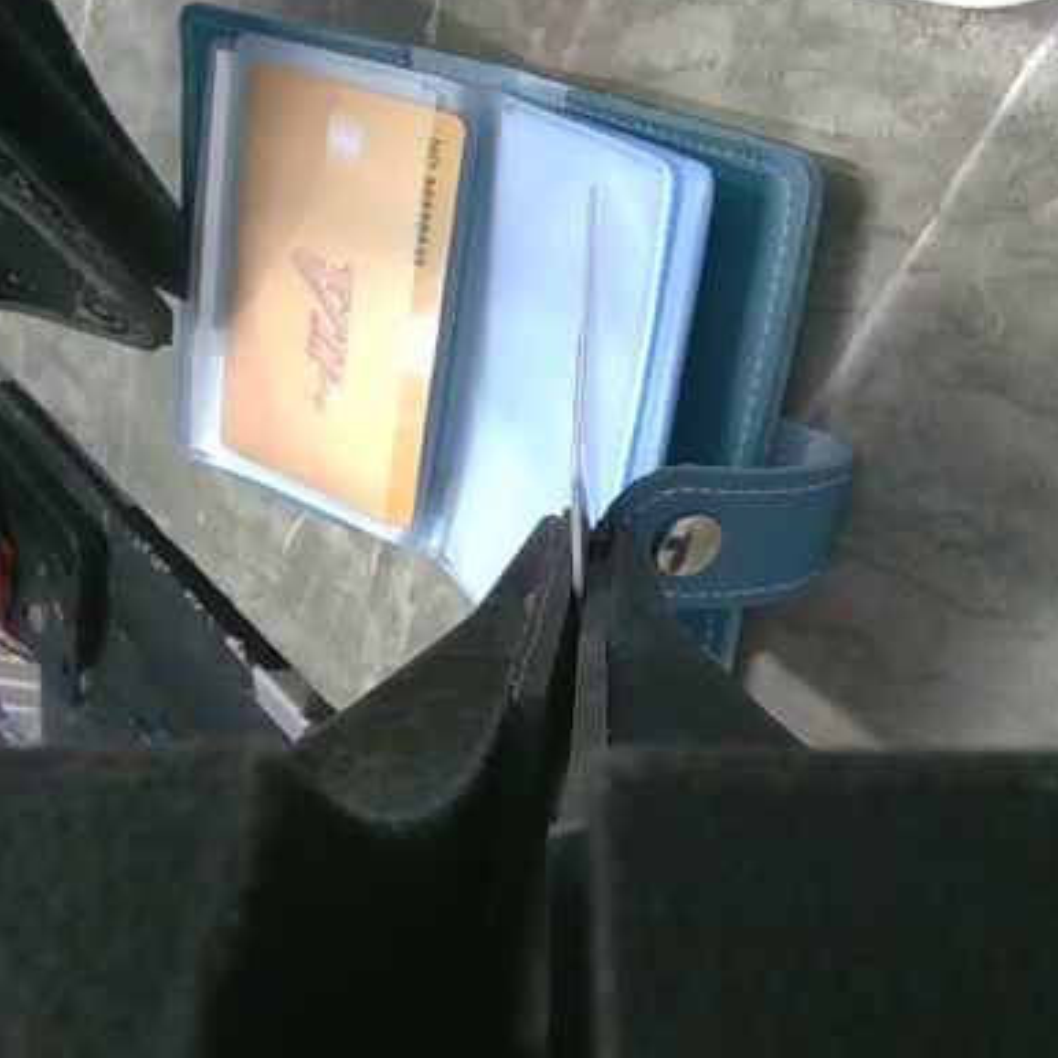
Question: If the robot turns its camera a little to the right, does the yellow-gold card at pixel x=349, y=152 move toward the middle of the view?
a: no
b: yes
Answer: a

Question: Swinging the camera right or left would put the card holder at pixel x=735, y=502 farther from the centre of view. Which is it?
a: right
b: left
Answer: b

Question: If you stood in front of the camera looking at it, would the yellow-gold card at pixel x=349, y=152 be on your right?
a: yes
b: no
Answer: a

